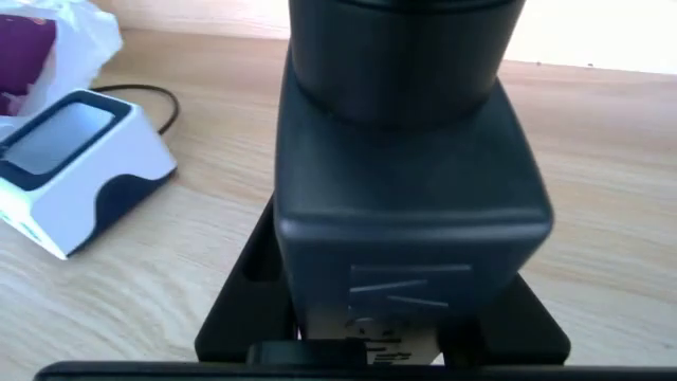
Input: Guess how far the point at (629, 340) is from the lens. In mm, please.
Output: 178
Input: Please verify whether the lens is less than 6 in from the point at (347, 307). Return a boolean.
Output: True
